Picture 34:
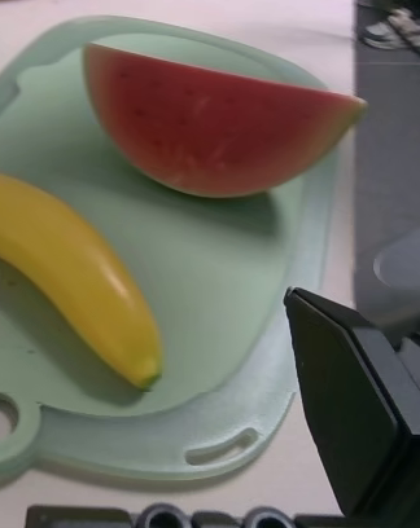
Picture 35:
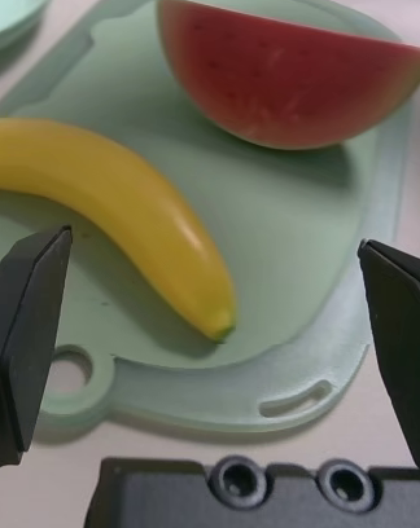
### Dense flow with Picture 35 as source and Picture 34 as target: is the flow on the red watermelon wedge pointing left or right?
left

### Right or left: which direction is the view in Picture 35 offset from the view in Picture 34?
left

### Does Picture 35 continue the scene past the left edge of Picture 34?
yes

